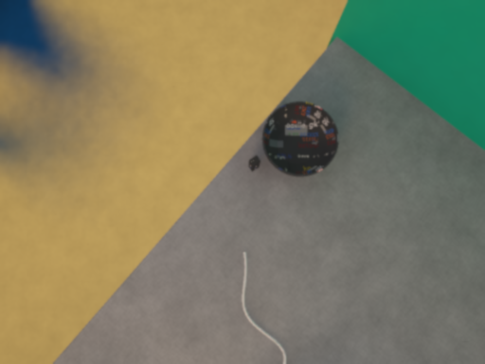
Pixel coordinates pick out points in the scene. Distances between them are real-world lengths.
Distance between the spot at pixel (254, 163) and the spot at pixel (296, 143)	116 mm
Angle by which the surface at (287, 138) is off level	0 deg
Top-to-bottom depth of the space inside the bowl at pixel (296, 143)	48 mm
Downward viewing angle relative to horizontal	82 deg
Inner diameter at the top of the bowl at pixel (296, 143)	132 mm
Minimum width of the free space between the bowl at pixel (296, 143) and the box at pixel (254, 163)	16 mm
